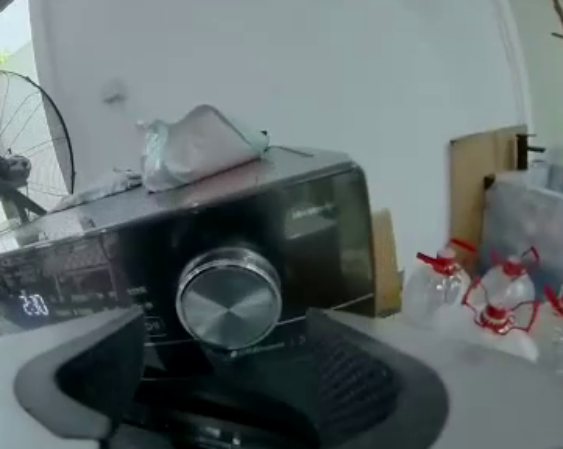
Camera-to-crumpled plastic bag at (198, 145) range, in millimetres? Answer in a sentence.
Answer: It's about 255 mm away.
What's the camera depth reading for the surface at (44, 86), in millimetres? Tell me briefly.
Answer: 646 mm.
What distance is the washing machine at (320, 217) from the camera at, in millimetres? Tell me briefly.
Answer: 165 mm, roughly.
Which one is more distant from the lens: the round silver dial at (228, 296) or the standing fan at (8, 176)? Answer in a sentence.
Answer: It's the standing fan.
At what distance from the camera does the surface at (396, 178) appear, in millimetres? Answer in a sentence.
Answer: I'd estimate 1128 mm.
